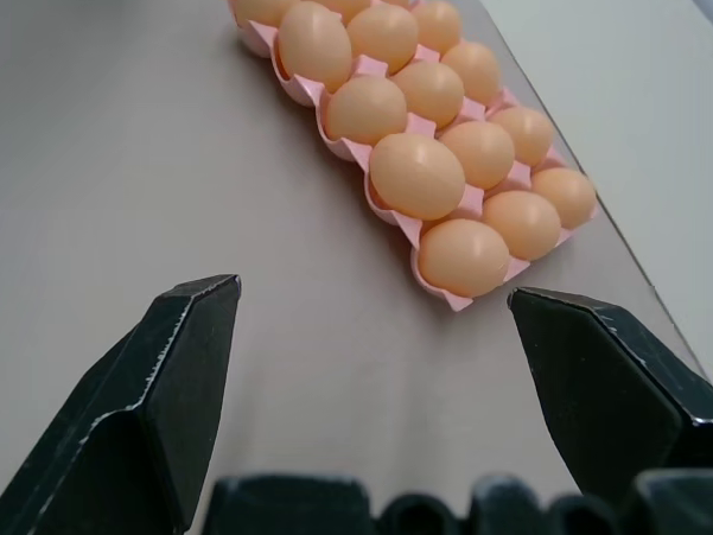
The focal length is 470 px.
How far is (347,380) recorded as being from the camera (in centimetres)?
20.8

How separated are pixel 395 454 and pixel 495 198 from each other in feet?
0.460

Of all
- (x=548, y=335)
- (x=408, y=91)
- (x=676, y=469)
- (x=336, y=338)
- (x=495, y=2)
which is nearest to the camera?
(x=676, y=469)

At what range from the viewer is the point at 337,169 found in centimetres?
26.7

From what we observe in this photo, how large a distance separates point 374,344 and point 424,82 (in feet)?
0.473

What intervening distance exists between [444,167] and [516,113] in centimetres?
8.7

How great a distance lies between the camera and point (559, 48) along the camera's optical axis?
41.5cm

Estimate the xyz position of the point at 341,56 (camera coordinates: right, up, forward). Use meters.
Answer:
(-0.008, 0.113, 0.248)

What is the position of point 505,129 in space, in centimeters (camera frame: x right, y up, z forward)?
(8.6, 7.9, 26.9)

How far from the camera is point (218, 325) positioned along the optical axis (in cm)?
8.6

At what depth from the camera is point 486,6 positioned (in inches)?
15.93

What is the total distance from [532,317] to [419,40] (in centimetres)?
24.4

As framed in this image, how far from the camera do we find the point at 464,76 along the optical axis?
0.276 m

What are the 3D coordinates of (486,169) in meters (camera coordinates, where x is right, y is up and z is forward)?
(0.068, 0.052, 0.247)

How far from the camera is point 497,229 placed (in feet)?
0.795

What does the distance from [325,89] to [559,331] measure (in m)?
0.201

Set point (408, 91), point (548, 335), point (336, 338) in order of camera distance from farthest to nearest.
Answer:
1. point (408, 91)
2. point (336, 338)
3. point (548, 335)

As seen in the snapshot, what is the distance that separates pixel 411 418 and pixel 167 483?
0.527 ft

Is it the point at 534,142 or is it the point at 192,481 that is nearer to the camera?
the point at 192,481

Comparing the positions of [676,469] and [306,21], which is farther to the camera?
[306,21]

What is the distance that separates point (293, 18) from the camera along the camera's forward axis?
0.813 ft

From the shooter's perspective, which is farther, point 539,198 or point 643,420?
point 539,198

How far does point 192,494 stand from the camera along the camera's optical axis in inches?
2.81
